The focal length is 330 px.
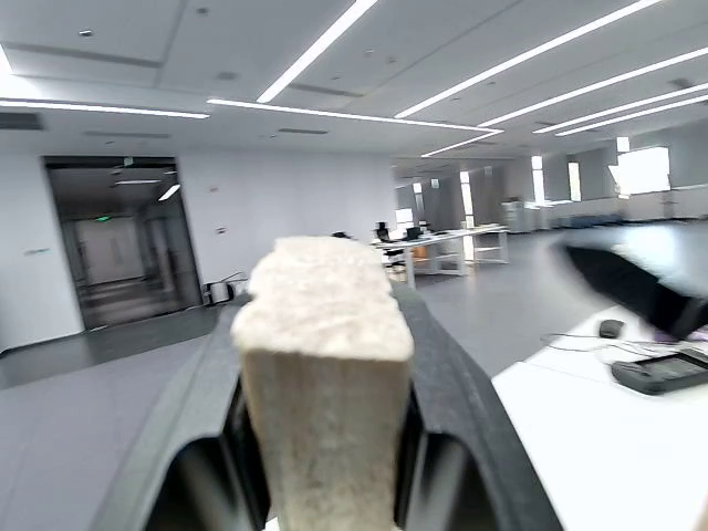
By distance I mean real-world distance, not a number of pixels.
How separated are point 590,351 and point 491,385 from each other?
1.026 metres

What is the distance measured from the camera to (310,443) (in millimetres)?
59

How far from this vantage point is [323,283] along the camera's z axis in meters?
0.066

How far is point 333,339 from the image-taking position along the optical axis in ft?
0.177

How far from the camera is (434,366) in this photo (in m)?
0.061

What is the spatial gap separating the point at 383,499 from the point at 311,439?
0.020m

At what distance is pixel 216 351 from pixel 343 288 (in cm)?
2.8

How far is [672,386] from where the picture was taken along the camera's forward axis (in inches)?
25.93

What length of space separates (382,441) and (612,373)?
2.986ft

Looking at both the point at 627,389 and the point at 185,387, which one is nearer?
the point at 185,387

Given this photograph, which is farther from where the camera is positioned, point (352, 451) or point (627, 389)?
point (627, 389)

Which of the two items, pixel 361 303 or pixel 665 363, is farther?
pixel 665 363

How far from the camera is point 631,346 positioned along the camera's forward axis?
0.870m

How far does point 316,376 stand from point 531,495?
0.034 metres

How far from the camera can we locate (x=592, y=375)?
0.766 m

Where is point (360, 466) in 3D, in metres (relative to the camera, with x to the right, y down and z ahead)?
(0.001, 0.034, 0.061)

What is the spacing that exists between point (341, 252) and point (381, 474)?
4.6 centimetres

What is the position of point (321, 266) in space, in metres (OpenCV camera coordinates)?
(-0.007, -0.003, 0.072)

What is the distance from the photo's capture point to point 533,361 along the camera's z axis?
0.870 meters

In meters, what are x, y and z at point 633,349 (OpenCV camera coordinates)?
(0.717, 0.175, 0.855)

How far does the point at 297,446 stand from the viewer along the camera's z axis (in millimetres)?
59
